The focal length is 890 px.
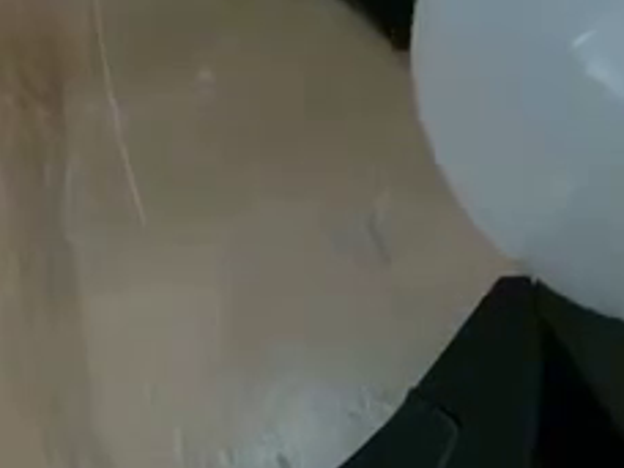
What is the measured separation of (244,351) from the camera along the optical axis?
0.382 feet

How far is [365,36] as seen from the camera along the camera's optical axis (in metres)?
0.12

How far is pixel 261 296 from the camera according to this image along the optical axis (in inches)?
4.65

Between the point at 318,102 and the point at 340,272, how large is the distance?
0.080 ft

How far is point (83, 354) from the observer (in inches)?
4.79

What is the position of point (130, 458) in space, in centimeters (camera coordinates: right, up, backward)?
(-2.1, -2.7, -11.6)

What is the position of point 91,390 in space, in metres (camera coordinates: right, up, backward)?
(-0.027, -0.019, -0.120)

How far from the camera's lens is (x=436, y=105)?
90 millimetres

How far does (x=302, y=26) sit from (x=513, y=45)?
0.174 ft

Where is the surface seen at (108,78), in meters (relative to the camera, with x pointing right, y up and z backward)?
(-0.028, 0.022, -0.132)

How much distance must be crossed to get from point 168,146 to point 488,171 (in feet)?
0.18

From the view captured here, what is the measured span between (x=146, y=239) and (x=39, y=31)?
0.124 feet

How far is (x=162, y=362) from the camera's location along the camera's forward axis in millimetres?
119

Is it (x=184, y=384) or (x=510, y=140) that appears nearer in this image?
(x=510, y=140)

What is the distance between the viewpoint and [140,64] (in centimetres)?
13.2

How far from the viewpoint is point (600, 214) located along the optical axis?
0.261 ft

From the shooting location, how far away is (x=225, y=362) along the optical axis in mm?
117

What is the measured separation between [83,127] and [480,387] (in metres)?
0.08

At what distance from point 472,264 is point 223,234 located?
33 mm

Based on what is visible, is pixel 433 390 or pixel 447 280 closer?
pixel 433 390
